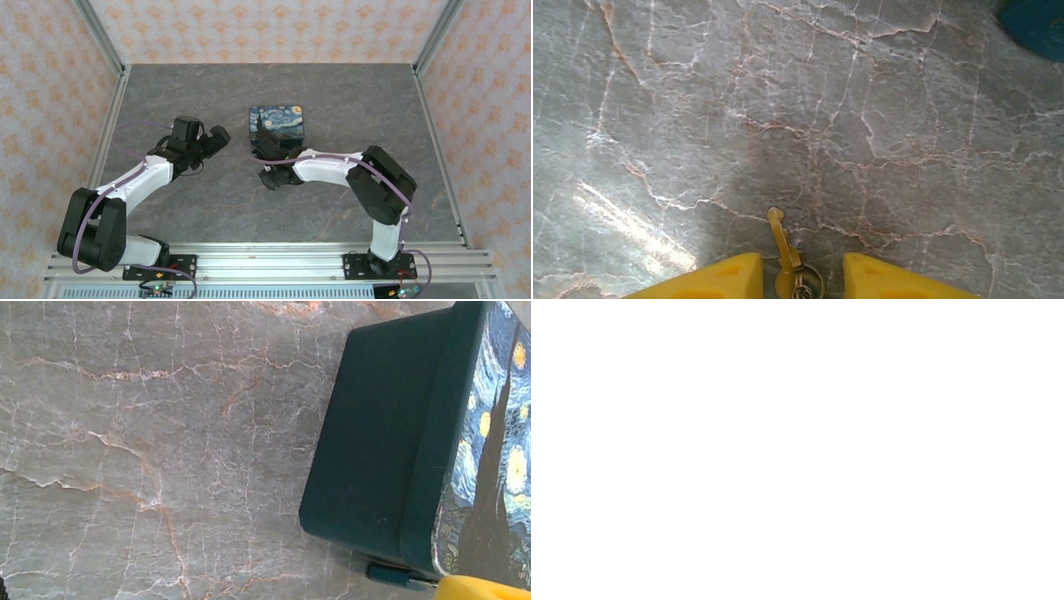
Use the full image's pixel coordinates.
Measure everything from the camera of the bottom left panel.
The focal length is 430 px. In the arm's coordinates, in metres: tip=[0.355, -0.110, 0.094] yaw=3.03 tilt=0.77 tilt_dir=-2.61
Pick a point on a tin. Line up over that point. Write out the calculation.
Tin: at (393, 448)
Where the gripper would land: (84, 529)
Offset right in the picture ~ 0.124 m
Offset up in the picture ~ 0.026 m
Picture right, in the arm's axes = (cos(yaw), sin(yaw)) = (cos(3.03), sin(3.03)) = (-0.994, 0.111)
Picture up, in the arm's axes = (-sin(yaw), cos(yaw)) = (-0.111, -0.994)
Move = offset right * picture right + offset up * picture up = 0.124 * (-0.994, 0.111) + 0.026 * (-0.111, -0.994) = (-0.126, -0.012) m
Goal = tip + move = (0.355, -0.110) + (-0.126, -0.012) = (0.229, -0.122) m
Length of the move = sqrt((-0.126)**2 + (-0.012)**2) = 0.127 m
Lined up before the move (within 0.02 m)? 0.127 >= 0.02, so no
